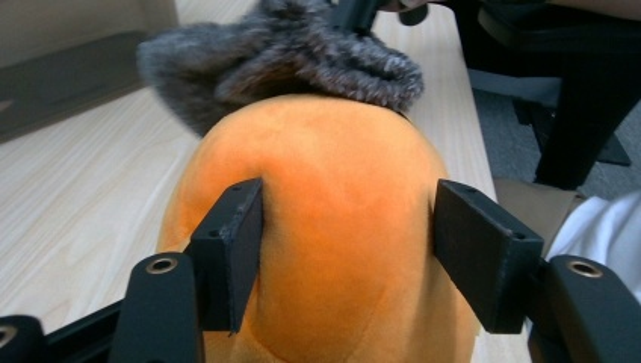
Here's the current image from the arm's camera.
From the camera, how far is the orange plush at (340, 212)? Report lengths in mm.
It's 92mm away.

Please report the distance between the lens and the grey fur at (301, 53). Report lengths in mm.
About 127mm from the camera.

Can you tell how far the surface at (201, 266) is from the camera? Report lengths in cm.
Looks like 7cm.

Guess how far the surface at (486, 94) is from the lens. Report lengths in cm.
140cm from the camera.

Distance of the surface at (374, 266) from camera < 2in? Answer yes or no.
No

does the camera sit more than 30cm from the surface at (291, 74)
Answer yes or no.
No

